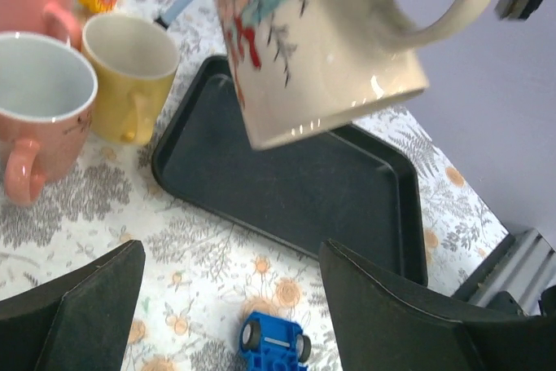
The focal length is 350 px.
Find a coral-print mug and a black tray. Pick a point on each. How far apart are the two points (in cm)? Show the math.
Coral-print mug: pixel (326, 67), depth ≈ 13.8 cm
Black tray: pixel (317, 189), depth ≈ 44.4 cm
Difference in the image plane ≈ 7.6 cm
Depth difference = 44.4 - 13.8 = 30.6 cm
Distance = √(difference in the image plane² + depth difference²) = √(7.6² + 30.6²) = 31.5 cm
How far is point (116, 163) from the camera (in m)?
0.35
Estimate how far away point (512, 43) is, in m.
0.55
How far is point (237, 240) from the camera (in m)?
0.36
